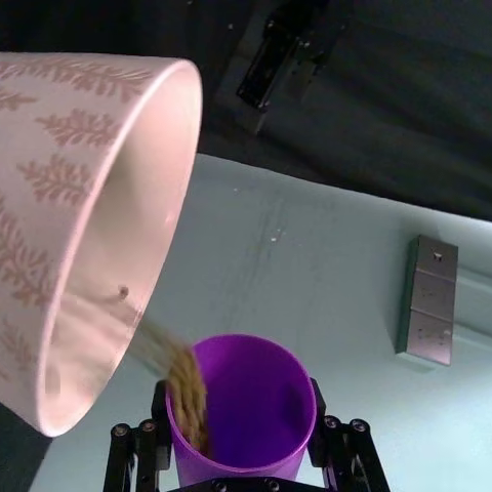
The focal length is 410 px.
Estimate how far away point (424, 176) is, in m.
0.840
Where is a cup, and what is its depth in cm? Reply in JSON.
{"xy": [241, 405], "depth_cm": 16.6}
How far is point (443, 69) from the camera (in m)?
0.680
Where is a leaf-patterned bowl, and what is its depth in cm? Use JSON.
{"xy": [14, 196], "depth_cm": 8.9}
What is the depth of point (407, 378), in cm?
75.6
